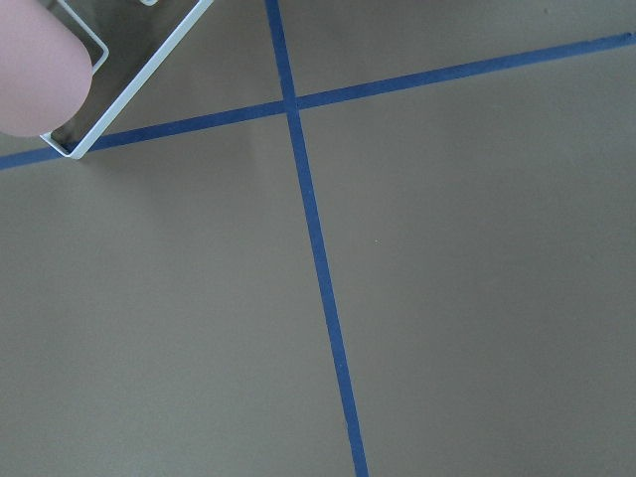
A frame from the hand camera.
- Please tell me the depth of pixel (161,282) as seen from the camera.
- Roughly 0.361 m
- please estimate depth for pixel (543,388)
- Roughly 0.365 m
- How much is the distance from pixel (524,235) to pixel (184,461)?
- Roughly 0.322 m
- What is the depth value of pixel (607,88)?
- Roughly 0.356 m
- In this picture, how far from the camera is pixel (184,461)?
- Roughly 0.366 m
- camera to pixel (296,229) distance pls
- Roughly 0.360 m
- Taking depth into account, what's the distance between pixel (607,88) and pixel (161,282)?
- Roughly 0.378 m
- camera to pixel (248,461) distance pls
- Roughly 0.367 m
